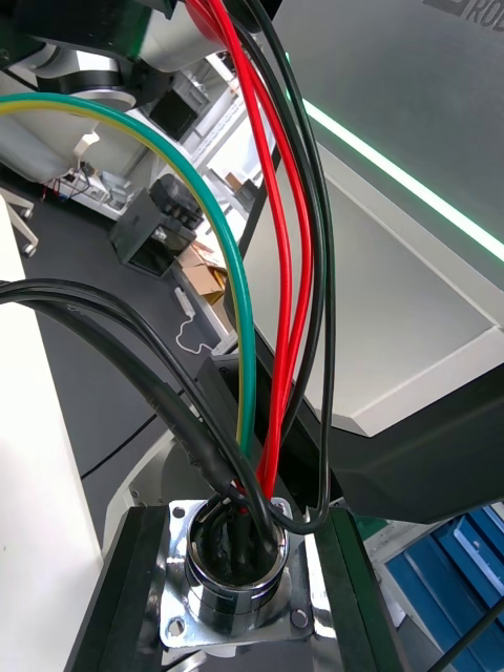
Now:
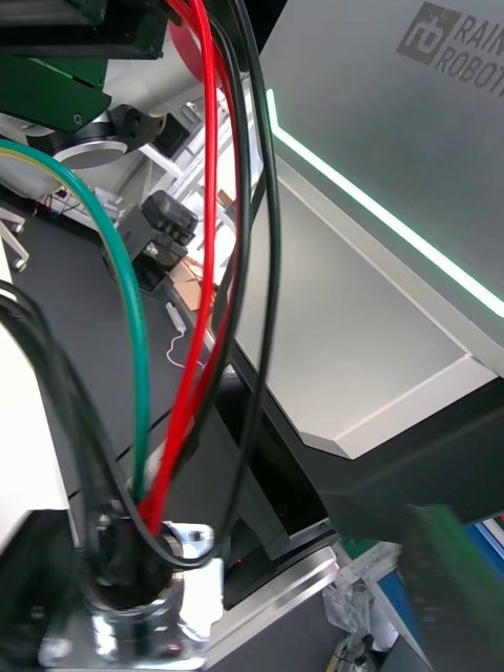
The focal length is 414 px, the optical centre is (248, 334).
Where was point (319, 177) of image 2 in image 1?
[338, 144]
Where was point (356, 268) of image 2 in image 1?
[376, 239]
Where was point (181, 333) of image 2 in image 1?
[190, 318]
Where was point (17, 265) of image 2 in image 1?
[26, 250]
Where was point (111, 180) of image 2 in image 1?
[119, 164]
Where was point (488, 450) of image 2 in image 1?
out of view
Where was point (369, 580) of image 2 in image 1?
[376, 561]
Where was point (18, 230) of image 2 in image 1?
[27, 215]
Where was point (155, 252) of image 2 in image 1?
[164, 236]
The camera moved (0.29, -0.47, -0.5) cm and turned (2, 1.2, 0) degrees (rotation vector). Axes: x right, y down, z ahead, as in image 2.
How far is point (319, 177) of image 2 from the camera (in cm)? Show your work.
In image 1: (338, 144)
Lens distortion: small
Without the rotation = (338, 144) rotated by (-2, -1.2, 0) degrees = (328, 162)
Shift in y = 162 - 177 = -15 px
Pixels from centre = 162 - 334 = -172 px
Depth = (focal length * move down - pixels from centre * move ahead) / shift = (414 * (-0.47) - (-172) * (-0.5)) / (-15) = (-194.58 - 86) / (-15) = -280.58 / (-15) = 18.7 cm
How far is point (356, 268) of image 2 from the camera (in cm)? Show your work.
In image 1: (376, 239)
Lens distortion: small
Without the rotation = (376, 239) rotated by (-2, -1.2, 0) degrees = (366, 255)
Shift in y = 255 - 268 = -13 px
Pixels from centre = 255 - 334 = -79 px
Depth = (focal length * move down - pixels from centre * move ahead) / shift = (414 * (-0.47) - (-79) * (-0.5)) / (-13) = (-194.58 - 39.5) / (-13) = -234.08 / (-13) = 18.0 cm
